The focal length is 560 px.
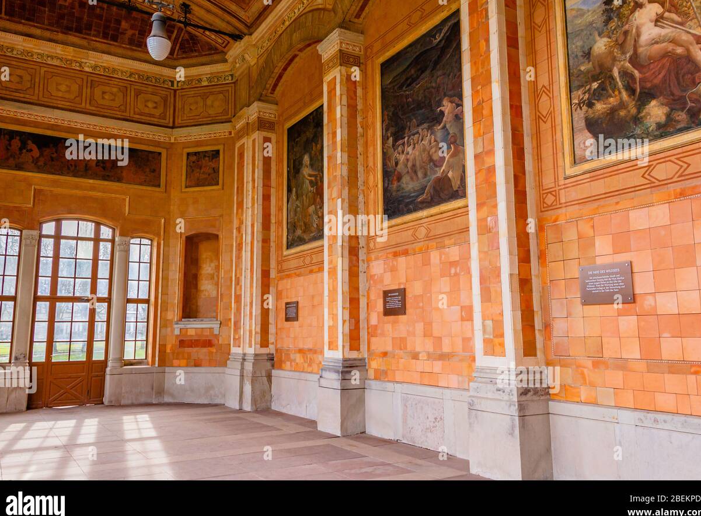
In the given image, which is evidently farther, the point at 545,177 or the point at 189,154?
the point at 189,154

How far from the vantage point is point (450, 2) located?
27.2 feet

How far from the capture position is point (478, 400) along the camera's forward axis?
6.54m

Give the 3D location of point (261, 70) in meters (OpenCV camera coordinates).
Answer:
(-2.16, -4.57, 13.58)

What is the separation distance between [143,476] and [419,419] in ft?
12.6

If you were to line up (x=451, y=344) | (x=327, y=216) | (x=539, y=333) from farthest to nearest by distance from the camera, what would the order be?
(x=327, y=216) > (x=451, y=344) > (x=539, y=333)

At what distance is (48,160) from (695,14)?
1371cm

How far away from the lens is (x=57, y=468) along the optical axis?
276 inches

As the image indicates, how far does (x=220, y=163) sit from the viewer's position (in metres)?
15.0

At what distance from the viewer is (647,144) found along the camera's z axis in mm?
5539

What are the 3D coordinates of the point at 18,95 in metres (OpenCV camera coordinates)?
(-8.09, -3.97, 13.64)

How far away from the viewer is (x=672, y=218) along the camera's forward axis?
17.4 ft

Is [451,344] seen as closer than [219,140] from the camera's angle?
Yes

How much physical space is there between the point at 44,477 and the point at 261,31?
1093cm

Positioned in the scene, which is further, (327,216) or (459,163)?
(327,216)

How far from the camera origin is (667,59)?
5406mm

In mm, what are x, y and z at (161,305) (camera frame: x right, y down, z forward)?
(-4929, 1239, 14585)

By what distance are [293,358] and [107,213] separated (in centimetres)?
633

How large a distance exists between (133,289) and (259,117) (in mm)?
5565

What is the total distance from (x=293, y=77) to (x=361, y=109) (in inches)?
141

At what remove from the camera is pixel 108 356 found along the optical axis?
554 inches

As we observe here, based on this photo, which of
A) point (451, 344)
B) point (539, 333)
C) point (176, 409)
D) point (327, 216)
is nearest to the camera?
point (539, 333)

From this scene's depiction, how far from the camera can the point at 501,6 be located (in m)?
6.83
